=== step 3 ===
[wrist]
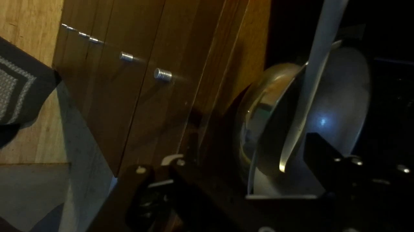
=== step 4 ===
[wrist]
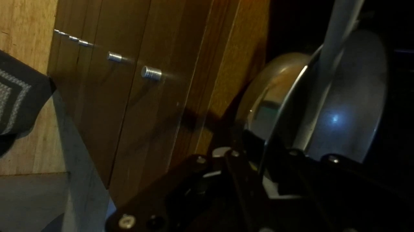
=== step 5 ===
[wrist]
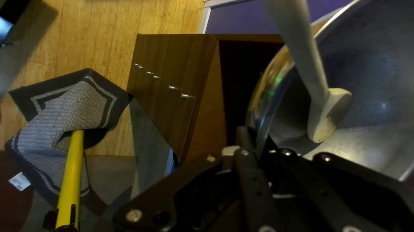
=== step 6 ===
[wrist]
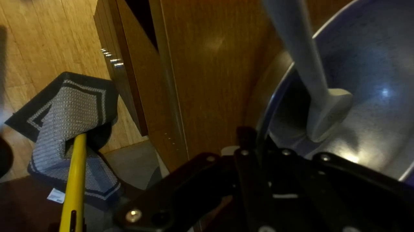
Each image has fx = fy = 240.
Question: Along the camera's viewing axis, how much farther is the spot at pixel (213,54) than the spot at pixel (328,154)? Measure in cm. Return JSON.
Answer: {"answer_cm": 7.3}

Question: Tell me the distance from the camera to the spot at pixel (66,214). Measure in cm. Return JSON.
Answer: {"answer_cm": 75.7}

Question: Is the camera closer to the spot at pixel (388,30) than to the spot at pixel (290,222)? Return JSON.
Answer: {"answer": false}

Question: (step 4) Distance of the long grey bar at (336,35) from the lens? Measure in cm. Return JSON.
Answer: {"answer_cm": 11.6}

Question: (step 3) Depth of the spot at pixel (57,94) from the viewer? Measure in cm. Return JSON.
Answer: {"answer_cm": 115.9}

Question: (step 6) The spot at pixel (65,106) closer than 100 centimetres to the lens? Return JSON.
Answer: {"answer": false}

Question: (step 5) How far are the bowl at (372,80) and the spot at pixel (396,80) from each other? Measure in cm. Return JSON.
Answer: {"answer_cm": 1.9}

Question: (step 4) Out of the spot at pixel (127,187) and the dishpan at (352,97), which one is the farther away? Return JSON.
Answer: {"answer": "spot at pixel (127,187)"}

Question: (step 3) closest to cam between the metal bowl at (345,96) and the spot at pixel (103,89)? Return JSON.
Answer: {"answer": "metal bowl at (345,96)"}

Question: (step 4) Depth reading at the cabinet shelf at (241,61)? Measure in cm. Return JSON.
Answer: {"answer_cm": 21.3}

